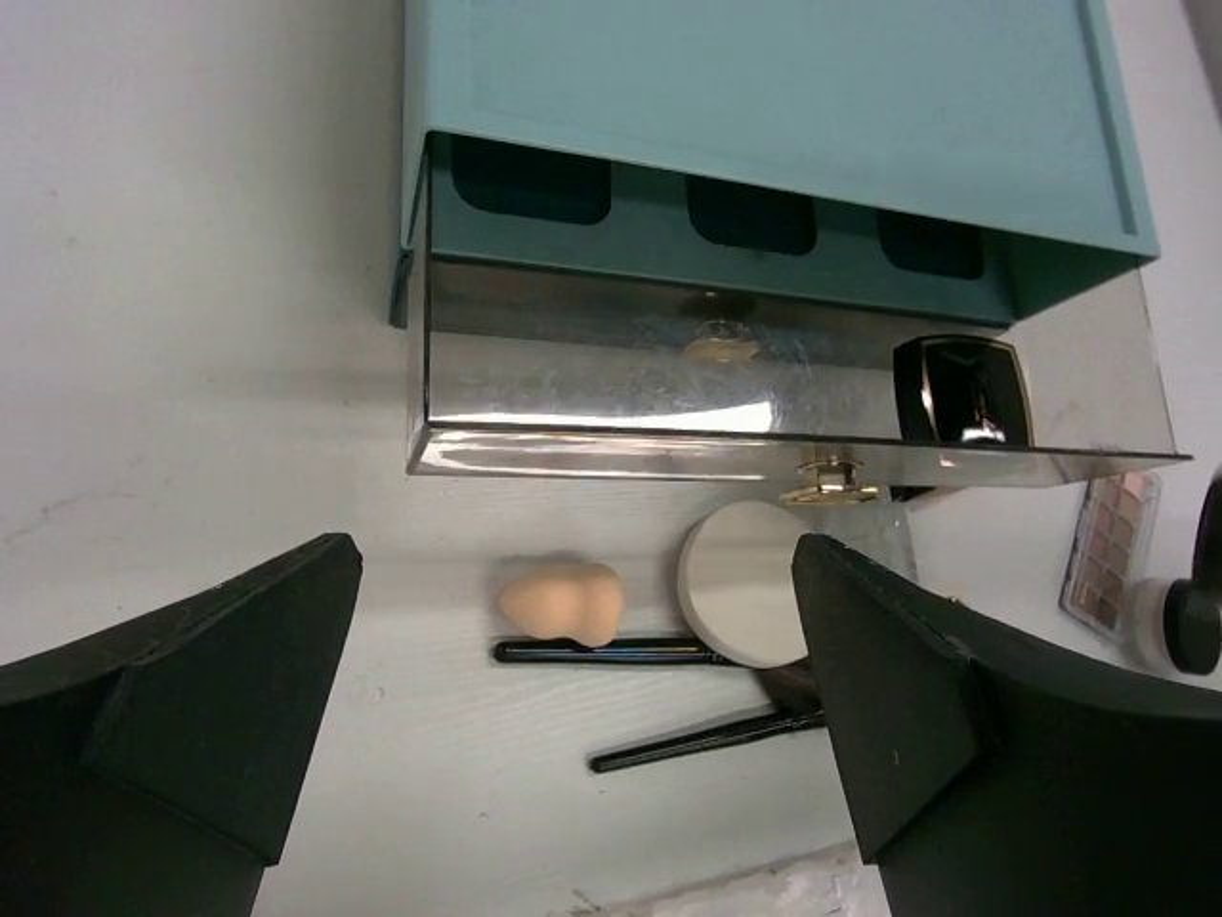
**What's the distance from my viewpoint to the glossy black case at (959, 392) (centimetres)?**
around 35 centimetres

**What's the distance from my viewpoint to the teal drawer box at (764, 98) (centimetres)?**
around 28 centimetres

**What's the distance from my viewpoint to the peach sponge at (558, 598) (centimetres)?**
around 34 centimetres

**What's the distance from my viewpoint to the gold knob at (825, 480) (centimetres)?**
around 29 centimetres

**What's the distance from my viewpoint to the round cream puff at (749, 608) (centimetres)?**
around 39 centimetres

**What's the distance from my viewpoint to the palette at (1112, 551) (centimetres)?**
around 51 centimetres

